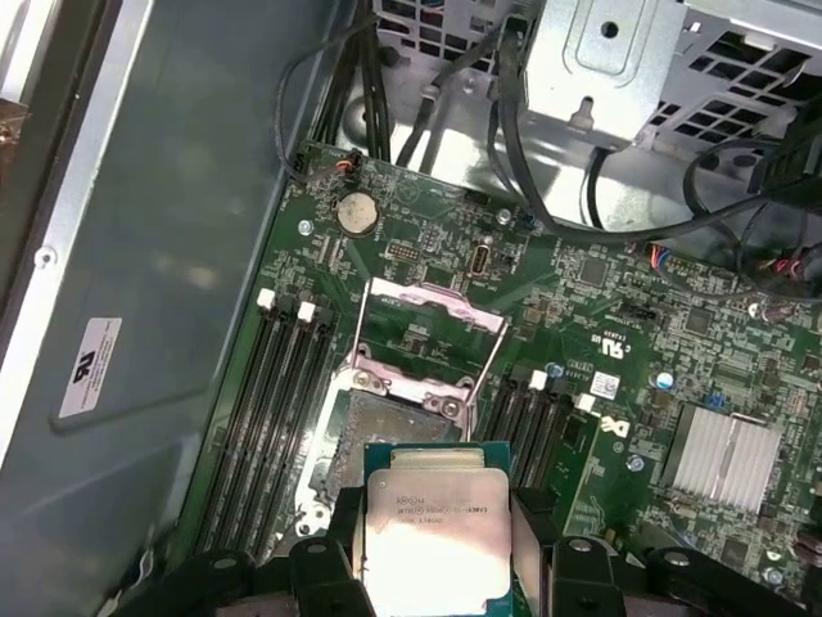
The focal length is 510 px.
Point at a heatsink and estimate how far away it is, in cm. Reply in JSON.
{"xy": [723, 455], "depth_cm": 24.4}
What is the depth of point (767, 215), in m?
0.27
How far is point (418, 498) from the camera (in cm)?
15.4
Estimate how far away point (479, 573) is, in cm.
15.2
